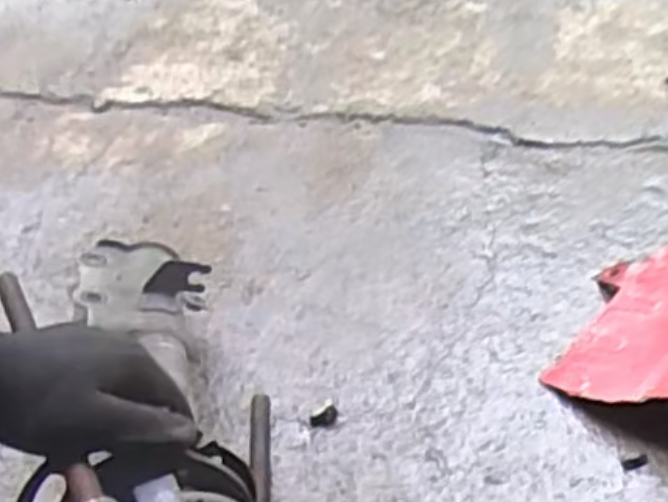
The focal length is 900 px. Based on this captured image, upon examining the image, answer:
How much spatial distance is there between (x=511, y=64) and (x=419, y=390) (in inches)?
24.04

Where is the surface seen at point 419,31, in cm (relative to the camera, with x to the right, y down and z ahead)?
(13.0, -32.3, 131.4)

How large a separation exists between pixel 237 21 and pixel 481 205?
1.915ft

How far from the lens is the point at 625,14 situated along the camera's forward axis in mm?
1305

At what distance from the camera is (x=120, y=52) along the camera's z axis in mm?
1284

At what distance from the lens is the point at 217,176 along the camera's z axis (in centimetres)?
102.3

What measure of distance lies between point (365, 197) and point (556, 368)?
1.027ft

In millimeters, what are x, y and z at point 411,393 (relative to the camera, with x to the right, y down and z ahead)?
(65, 114, 723)

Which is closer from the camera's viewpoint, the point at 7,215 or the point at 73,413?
the point at 73,413

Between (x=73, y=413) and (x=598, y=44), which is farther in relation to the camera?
(x=598, y=44)

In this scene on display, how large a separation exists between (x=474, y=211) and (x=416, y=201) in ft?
0.206

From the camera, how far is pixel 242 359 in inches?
30.90

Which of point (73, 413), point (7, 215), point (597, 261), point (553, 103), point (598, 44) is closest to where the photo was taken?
point (73, 413)

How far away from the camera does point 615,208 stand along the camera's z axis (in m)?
0.909

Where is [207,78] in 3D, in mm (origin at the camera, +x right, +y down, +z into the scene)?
(-162, -229, 1213)

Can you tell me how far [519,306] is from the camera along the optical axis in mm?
798

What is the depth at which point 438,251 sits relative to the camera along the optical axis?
2.869ft

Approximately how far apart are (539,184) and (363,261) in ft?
0.750

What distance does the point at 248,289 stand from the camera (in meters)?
0.853

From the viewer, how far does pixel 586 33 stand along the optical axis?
127.4 cm

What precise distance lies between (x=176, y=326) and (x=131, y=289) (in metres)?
0.051

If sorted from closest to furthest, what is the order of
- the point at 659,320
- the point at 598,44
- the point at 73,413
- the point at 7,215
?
the point at 73,413 < the point at 659,320 < the point at 7,215 < the point at 598,44

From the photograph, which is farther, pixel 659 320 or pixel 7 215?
pixel 7 215
